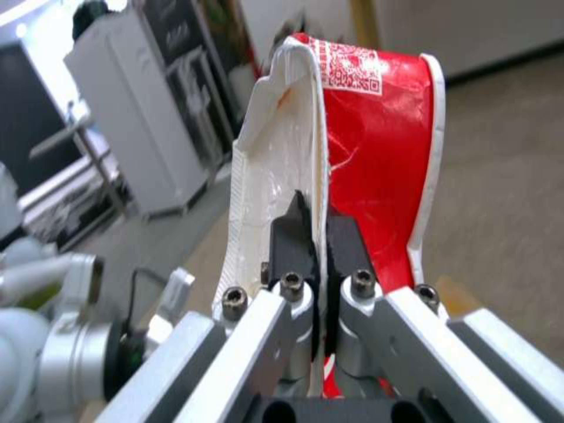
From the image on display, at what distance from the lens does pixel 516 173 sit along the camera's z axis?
3.293 ft

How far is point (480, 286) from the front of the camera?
0.75 m

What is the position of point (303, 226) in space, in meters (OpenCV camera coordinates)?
(0.008, 0.004, 0.114)

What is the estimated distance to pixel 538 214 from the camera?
0.84 meters

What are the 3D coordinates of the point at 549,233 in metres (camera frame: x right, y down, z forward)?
(0.728, 0.043, 0.782)

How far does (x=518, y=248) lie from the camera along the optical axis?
78.2 centimetres

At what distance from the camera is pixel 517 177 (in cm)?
98.9

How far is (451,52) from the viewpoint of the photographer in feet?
5.28

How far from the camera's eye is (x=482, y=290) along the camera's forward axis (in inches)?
29.01

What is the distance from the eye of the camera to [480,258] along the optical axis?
813 millimetres

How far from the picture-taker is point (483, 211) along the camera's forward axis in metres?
0.94

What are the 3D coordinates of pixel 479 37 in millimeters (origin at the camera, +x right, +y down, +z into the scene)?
(1054, -703, 1529)
